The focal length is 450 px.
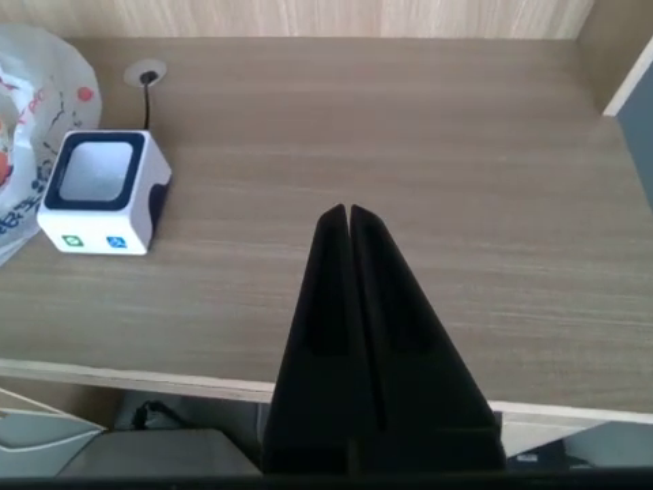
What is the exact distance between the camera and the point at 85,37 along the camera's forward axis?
63.8cm

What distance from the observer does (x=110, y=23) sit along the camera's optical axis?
24.27 inches

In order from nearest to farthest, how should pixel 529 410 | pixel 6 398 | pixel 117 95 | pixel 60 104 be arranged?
pixel 529 410 < pixel 60 104 < pixel 117 95 < pixel 6 398

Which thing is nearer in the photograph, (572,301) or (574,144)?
(572,301)

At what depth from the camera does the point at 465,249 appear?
1.459 feet

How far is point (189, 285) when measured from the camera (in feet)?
1.397

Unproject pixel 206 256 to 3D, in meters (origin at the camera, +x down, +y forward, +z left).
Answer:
(0.011, 0.443, 0.121)

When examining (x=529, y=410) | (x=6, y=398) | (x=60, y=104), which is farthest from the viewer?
(x=6, y=398)

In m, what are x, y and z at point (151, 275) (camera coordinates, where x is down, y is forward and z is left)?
(0.030, 0.432, 0.173)

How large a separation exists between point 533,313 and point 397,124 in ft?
0.873

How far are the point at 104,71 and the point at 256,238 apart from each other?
374 mm

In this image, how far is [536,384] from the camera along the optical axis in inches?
14.89

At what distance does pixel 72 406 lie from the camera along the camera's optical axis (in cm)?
90.5

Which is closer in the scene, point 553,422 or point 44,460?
point 553,422

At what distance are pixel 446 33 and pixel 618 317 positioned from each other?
414 millimetres

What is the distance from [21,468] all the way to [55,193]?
91.8 cm

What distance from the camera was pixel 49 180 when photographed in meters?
0.418

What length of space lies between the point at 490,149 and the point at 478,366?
25.8 cm

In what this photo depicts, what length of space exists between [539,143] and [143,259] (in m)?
0.455

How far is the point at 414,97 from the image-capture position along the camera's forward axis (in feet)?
1.857

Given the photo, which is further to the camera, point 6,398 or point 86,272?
point 6,398

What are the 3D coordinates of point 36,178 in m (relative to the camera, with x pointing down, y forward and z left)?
(-0.064, 0.415, 0.280)

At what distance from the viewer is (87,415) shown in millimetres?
959
